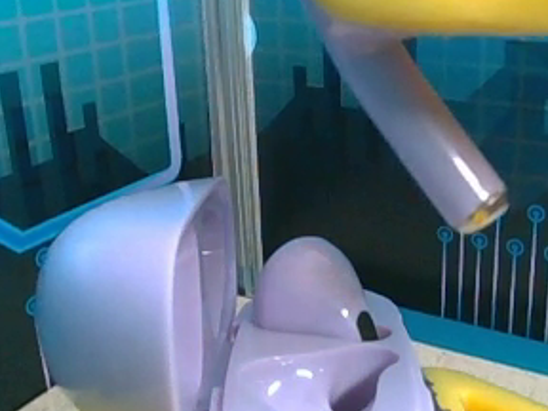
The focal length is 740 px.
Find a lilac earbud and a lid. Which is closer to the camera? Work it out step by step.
Lilac earbud: at (309, 290), depth ≈ 8.0 cm
Lid: at (136, 286), depth ≈ 5.9 cm
Depths: 5.9 < 8.0
Closer: lid
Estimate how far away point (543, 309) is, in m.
0.734
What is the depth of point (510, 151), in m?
0.709
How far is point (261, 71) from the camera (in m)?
0.828
